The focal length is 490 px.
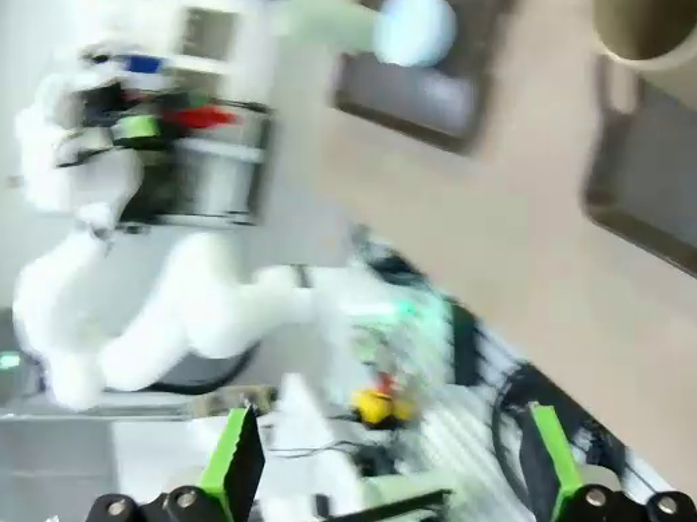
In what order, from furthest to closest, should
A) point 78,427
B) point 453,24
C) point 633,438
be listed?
point 78,427, point 453,24, point 633,438

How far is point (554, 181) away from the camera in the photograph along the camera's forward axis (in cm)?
44.8

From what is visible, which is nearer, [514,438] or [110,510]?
[110,510]

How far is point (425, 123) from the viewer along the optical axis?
2.076 ft

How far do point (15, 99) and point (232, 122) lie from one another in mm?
1938

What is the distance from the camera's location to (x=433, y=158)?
2.038ft

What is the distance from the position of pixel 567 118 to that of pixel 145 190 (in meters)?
4.06

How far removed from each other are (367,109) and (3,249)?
422.1 cm

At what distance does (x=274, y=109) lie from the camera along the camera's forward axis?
390.6 cm

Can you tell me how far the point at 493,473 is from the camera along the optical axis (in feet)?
2.23

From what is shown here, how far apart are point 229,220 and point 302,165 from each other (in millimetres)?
1356

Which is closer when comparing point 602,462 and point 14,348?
point 602,462

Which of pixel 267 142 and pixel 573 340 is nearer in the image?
pixel 573 340

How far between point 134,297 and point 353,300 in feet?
13.19

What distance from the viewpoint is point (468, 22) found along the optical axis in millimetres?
555

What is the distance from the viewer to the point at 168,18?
3495 millimetres

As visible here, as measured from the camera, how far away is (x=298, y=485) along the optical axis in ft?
3.34

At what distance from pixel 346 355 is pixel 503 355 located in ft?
1.18

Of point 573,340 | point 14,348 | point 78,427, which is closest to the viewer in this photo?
point 573,340

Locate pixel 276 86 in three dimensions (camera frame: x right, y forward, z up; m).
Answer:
(-0.614, 3.888, 1.468)

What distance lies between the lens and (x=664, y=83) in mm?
217

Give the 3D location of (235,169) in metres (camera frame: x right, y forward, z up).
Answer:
(-1.013, 4.217, 0.821)

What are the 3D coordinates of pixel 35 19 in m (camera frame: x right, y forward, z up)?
(-2.548, 3.007, 1.971)
